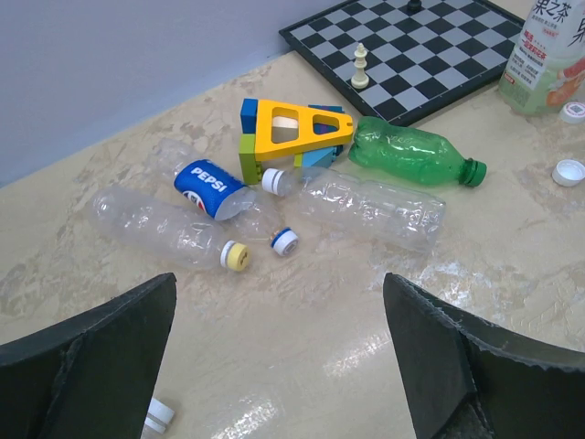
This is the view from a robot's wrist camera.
The side of the image the green cap near column 472, row 171 must move toward to reach the blue-and-white cap near column 283, row 240 is the left.
In the photo, the Pepsi bottle near column 212, row 187 appears, relative to the green cap near column 472, row 171, more to the left.
from the camera's view, the white cap near column 273, row 182 is, relative to the green cap near column 472, row 171, on the left.
Compared with the green bottle near column 408, row 150, the Pepsi bottle near column 212, row 187 sits to the left in the photo.
Seen from the camera, the offset of the yellow cap near column 235, row 255 from the green cap near column 472, row 171 is 10.7 inches left, 3.8 inches down and 1.3 inches back.
